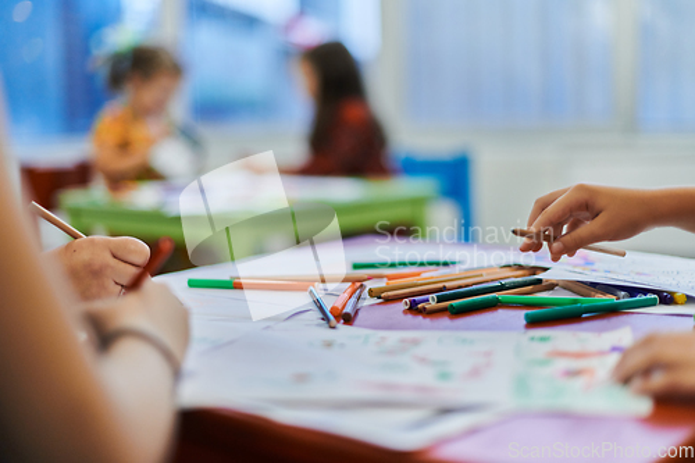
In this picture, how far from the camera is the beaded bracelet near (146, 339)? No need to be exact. That's 625 millimeters.
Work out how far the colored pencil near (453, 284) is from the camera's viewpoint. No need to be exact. Maybe 840 millimeters.
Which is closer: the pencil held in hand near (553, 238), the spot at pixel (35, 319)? The spot at pixel (35, 319) is the nearer one.
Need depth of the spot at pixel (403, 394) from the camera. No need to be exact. It's about 612 millimeters away.
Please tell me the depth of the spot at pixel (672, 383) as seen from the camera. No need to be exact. 599 millimeters or so.
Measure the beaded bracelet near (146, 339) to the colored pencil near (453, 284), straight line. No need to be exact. Around 318 millimeters, point to point.
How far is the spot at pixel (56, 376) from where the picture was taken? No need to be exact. 556 millimeters, roughly.
